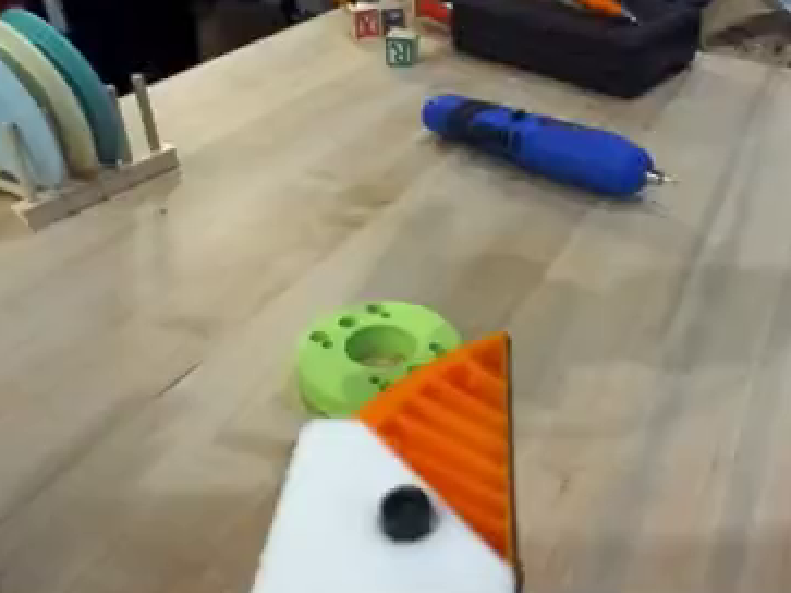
What would a ruler say the blue screwdriver at column 582, row 158 is, lengthwise in cm?

About 21.6 centimetres

From this photo, how wide is the blue screwdriver at column 582, row 158 in cm?

About 4.4 centimetres

Which has the larger depth value, the lime-green disc at column 373, row 339 or the blue screwdriver at column 582, row 158?

The blue screwdriver

